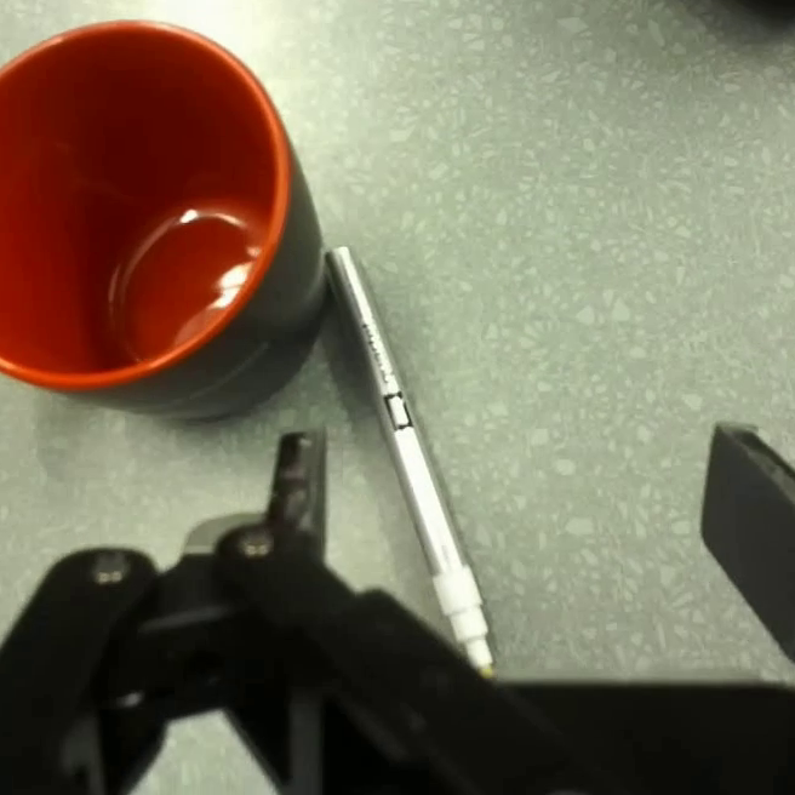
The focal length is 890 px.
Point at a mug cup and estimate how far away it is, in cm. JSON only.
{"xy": [110, 164], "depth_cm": 24.5}
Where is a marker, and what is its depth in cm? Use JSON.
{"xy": [422, 479], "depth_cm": 24.5}
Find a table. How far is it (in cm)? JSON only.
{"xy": [598, 286], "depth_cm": 25.7}
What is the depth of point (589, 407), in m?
0.249
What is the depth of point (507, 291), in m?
0.262
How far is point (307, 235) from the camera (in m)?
0.215
